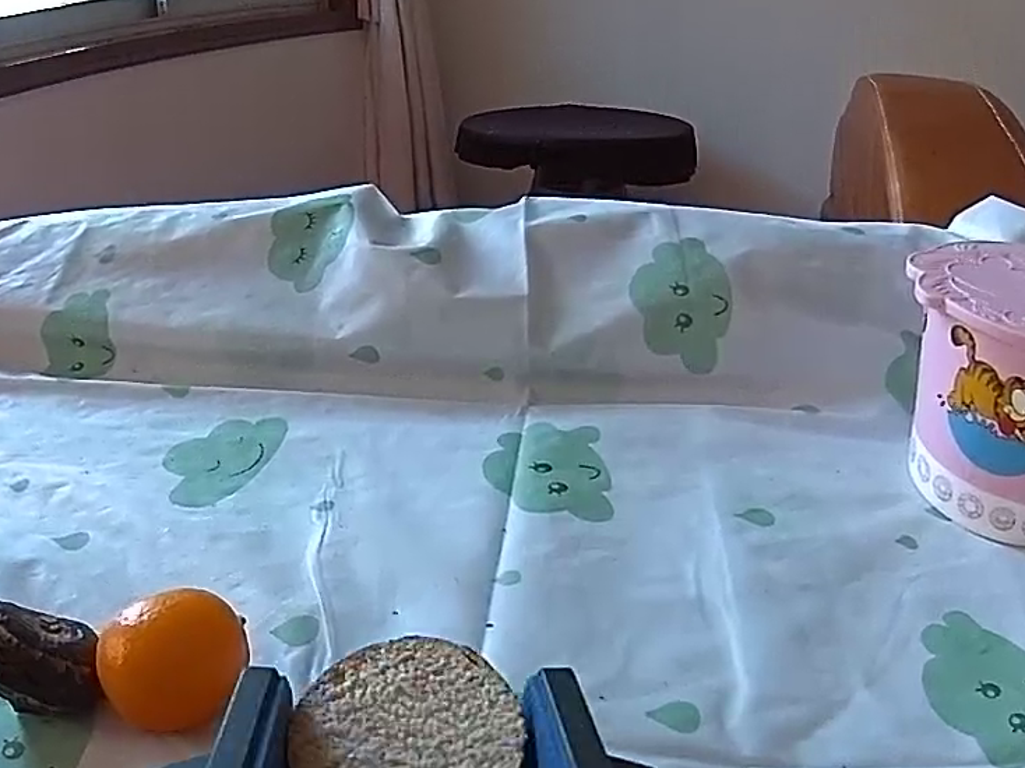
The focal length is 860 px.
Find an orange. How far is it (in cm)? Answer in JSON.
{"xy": [176, 652], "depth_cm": 20.1}
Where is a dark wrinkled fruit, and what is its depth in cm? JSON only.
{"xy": [37, 658], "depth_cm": 20.1}
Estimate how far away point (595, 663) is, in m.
0.218
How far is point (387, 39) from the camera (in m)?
2.140
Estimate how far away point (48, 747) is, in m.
0.204
